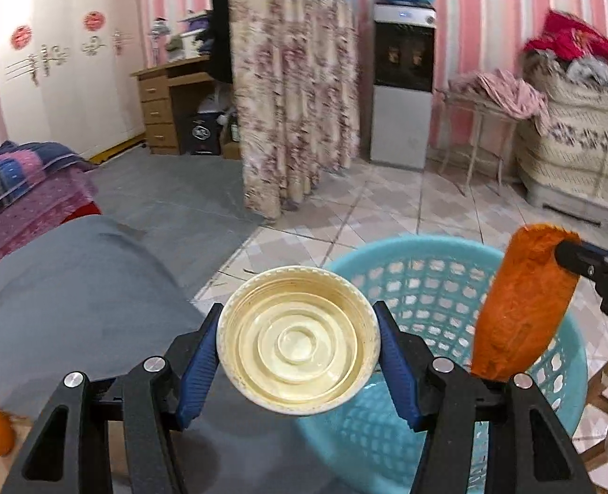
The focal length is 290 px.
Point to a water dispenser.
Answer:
[401,88]

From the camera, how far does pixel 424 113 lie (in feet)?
4.735

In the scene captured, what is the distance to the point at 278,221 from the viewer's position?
1.232m

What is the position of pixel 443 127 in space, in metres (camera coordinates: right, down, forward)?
(0.942, -0.793, 1.678)

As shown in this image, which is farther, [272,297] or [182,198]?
[182,198]

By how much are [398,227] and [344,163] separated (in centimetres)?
51.9

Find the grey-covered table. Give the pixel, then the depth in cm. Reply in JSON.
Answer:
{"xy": [77, 286], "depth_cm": 22.9}

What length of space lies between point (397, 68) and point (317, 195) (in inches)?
35.25

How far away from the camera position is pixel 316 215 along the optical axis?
125.7cm

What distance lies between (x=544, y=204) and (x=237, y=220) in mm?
1744

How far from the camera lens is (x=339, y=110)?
131.6 cm

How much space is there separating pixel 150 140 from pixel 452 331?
8.208ft

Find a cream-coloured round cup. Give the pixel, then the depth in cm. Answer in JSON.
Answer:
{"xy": [299, 340], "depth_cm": 11.3}

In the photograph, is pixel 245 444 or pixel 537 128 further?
pixel 537 128

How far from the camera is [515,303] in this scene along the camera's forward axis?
0.521 ft

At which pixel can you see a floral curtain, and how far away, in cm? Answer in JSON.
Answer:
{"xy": [293, 97], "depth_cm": 99.6}

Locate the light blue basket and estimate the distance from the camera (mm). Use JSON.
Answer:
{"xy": [430, 276], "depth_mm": 292}

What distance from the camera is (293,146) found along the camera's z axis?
1097 millimetres

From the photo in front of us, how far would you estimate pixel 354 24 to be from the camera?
1.149 m

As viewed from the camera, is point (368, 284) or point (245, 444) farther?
point (368, 284)

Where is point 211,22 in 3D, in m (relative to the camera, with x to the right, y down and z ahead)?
(-0.506, -1.236, 1.198)

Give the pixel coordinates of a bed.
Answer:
(1, 191)

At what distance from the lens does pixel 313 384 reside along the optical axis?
0.329 feet
